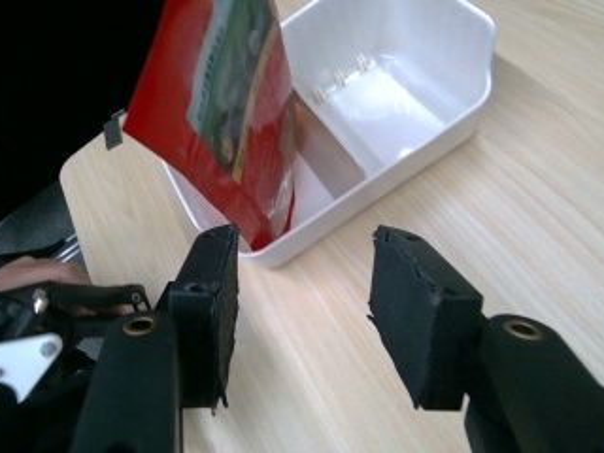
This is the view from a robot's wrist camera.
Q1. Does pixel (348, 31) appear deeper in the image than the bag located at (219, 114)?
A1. Yep

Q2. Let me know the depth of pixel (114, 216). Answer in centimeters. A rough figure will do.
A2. The camera sees pixel (114, 216) at a depth of 43 cm.

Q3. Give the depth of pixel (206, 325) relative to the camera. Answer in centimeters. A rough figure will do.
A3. From the viewpoint of this photo, pixel (206, 325) is 7 cm away.

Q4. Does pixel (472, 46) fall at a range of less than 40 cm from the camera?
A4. Yep

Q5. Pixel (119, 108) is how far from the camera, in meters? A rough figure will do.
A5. From where the picture was taken, pixel (119, 108) is about 1.17 m away.

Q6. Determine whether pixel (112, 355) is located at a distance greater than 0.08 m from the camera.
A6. Nope

